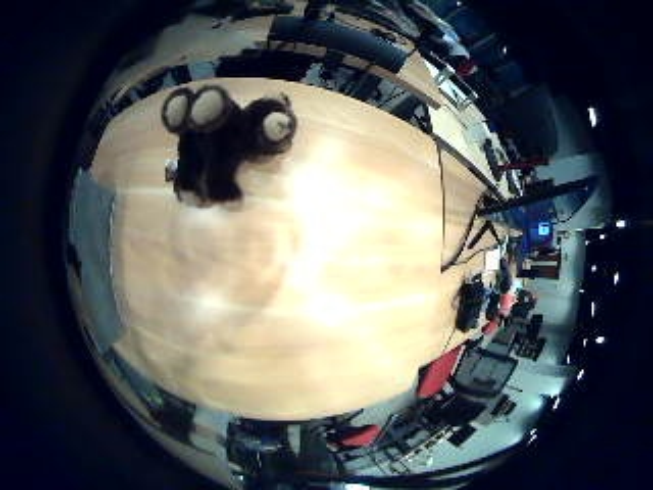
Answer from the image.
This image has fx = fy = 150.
How much distance separates the camera from the spot at pixel (317,284)?
Answer: About 22.9 cm.
The spot at pixel (347,305) vs the spot at pixel (388,176), which is nearer the lens?
Answer: The spot at pixel (347,305).
Give the pixel coordinates of a pale wooden table.
Answer: (307,307)
